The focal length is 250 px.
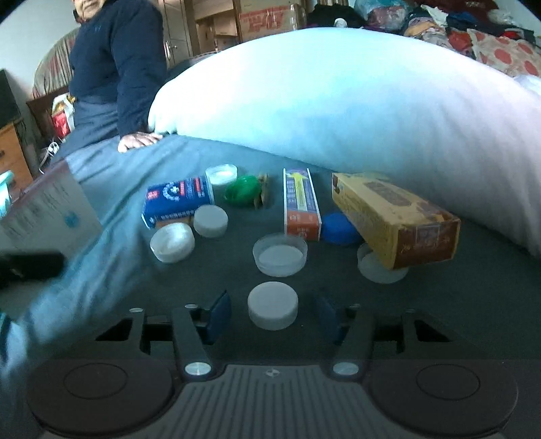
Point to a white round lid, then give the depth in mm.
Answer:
(210, 221), 222 mm

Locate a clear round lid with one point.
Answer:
[172, 242]

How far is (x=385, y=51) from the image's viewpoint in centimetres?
22.1

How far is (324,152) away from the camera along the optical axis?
0.290 meters

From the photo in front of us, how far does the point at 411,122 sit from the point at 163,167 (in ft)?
1.151

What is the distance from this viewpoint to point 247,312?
157 mm

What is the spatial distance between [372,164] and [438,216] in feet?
0.452

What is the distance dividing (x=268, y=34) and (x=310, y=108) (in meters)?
1.441

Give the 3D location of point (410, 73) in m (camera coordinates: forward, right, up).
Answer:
(0.202, 0.149, 0.177)

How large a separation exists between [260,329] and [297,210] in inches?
4.34

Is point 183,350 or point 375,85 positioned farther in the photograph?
point 375,85

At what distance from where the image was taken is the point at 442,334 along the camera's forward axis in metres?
0.064

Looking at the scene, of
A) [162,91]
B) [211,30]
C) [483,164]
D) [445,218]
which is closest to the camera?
[445,218]

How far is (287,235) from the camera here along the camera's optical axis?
7.80 inches

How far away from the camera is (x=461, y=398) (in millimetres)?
35

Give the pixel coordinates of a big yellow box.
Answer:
(394,220)

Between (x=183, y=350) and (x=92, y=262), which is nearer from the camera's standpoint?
(x=183, y=350)

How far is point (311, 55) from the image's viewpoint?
0.276 m

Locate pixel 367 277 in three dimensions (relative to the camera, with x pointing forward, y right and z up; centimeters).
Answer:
(16.5, 6.5, -2.9)

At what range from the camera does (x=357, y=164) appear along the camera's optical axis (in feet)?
0.873
